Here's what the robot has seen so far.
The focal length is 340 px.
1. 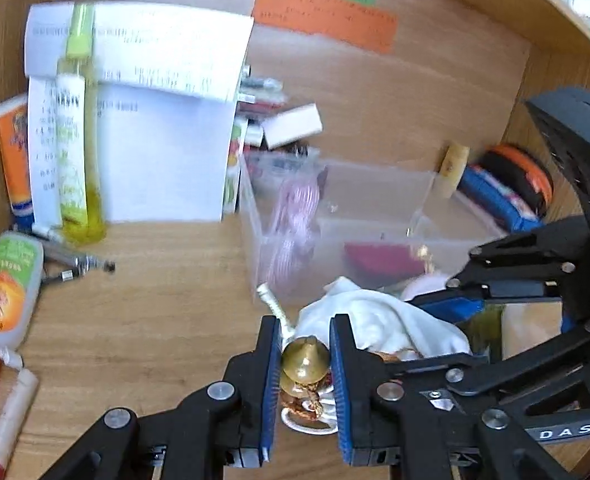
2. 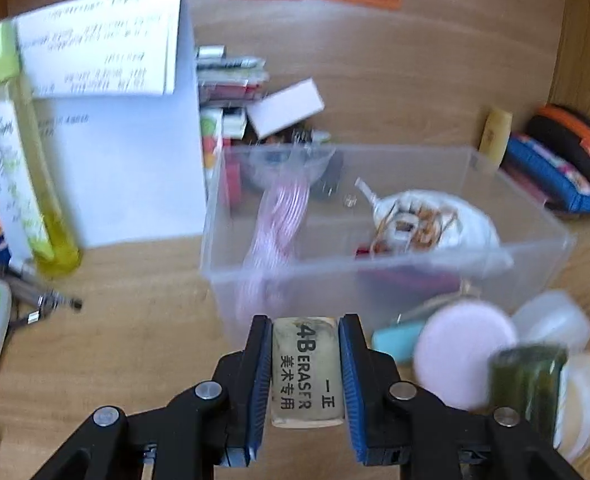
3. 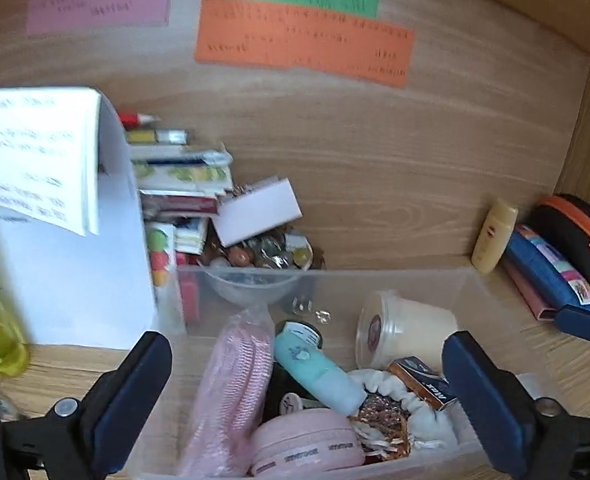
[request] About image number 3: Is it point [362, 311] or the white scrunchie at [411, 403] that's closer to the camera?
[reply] white scrunchie at [411, 403]
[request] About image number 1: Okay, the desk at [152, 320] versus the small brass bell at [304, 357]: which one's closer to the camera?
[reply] small brass bell
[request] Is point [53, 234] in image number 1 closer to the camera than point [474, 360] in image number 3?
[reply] No
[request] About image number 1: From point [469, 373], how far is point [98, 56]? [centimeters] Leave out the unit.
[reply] 31.9
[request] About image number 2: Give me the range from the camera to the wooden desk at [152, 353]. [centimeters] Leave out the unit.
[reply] 19.9
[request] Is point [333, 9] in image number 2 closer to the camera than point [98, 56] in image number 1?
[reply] No
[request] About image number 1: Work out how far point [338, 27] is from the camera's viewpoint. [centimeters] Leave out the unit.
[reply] 38.9
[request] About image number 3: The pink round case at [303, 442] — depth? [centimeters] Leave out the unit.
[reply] 14.0
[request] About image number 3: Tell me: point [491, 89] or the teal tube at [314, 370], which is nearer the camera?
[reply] teal tube at [314, 370]
